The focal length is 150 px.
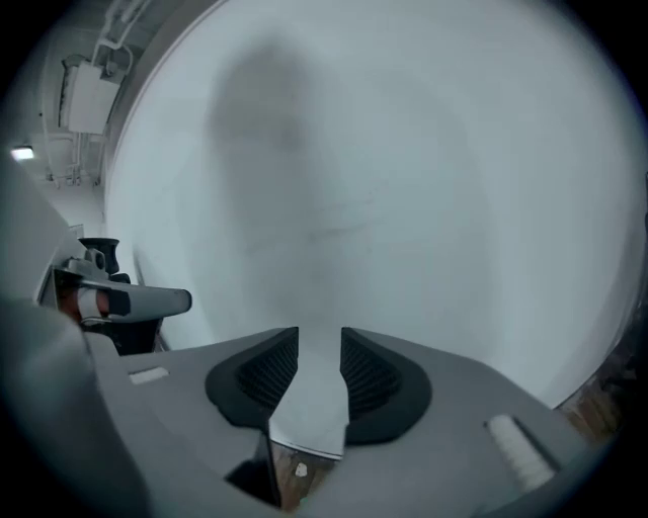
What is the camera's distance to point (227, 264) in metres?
0.26

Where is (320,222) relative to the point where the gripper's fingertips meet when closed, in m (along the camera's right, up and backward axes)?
(0.006, 0.095, -0.088)

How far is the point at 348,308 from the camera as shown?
207mm

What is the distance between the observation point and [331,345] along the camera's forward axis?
0.23 meters

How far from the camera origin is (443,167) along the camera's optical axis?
133 mm

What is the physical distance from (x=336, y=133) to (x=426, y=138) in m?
0.11

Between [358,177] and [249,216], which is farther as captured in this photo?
[249,216]

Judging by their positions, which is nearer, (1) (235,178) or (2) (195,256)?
(1) (235,178)

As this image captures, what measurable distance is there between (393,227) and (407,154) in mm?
87

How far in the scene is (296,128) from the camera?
17.0cm

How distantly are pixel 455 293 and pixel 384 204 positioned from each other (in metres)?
0.15

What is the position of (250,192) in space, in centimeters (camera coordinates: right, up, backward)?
(-10.8, 9.5, -21.2)

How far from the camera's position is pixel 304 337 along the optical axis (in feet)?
0.80

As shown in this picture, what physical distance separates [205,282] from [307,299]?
0.800 feet

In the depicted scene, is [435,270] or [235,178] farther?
[235,178]

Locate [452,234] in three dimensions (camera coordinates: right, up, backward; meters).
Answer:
(0.153, 0.024, -0.147)

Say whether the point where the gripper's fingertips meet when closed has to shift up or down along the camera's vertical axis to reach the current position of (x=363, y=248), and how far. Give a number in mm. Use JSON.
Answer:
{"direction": "up", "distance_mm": 61}

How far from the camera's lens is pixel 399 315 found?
0.19 metres

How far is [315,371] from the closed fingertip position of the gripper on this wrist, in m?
0.23

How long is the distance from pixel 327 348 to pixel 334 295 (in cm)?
10.3

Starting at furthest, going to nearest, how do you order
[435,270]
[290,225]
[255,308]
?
[255,308] → [290,225] → [435,270]

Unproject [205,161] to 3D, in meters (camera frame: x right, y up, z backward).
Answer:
(-0.223, 0.180, -0.225)

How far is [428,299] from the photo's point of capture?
0.558 feet

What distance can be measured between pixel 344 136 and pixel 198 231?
0.31 meters

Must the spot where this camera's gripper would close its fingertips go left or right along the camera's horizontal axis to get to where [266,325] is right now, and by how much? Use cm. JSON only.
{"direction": "left", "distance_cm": 9.5}

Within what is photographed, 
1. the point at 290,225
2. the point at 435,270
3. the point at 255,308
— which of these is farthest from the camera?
the point at 255,308

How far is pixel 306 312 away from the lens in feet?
0.76
